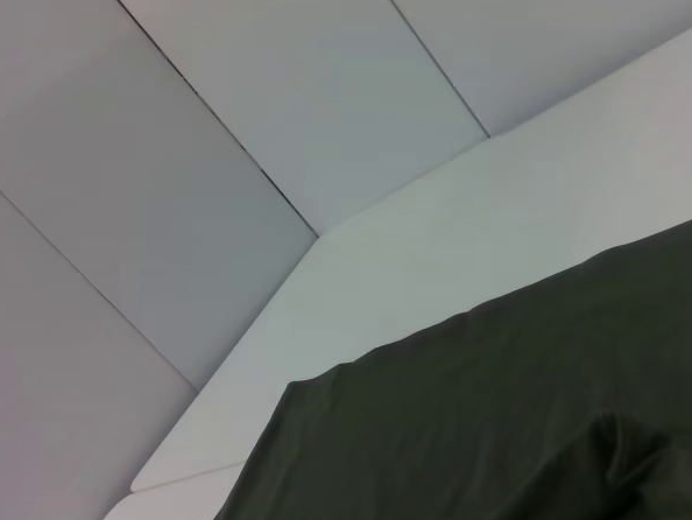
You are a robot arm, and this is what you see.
Query: The spot at (x=640, y=356) or the spot at (x=417, y=442), farther from camera?
Result: The spot at (x=417, y=442) is the more distant one.
Query: The spot at (x=304, y=20) or the shirt at (x=516, y=417), farther from camera?
Result: The spot at (x=304, y=20) is the more distant one.
Query: The spot at (x=473, y=141) or the spot at (x=599, y=383), farther from camera?
Result: The spot at (x=473, y=141) is the more distant one.
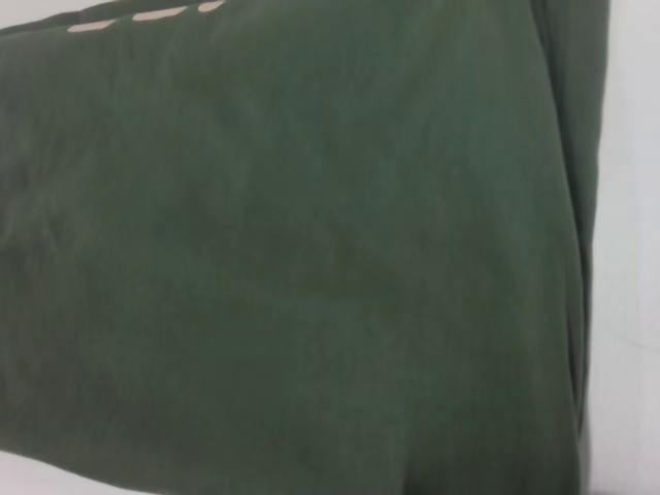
Query: The shirt at (x=289, y=259) or the lettering at (x=145, y=15), farther from camera?
Result: The lettering is the more distant one.
Query: The spot at (x=223, y=81) or the spot at (x=358, y=351), farther from camera?
Result: The spot at (x=223, y=81) is the more distant one.
Query: The spot at (x=188, y=374) or the spot at (x=591, y=172), farther from camera?
Result: The spot at (x=188, y=374) is the more distant one.
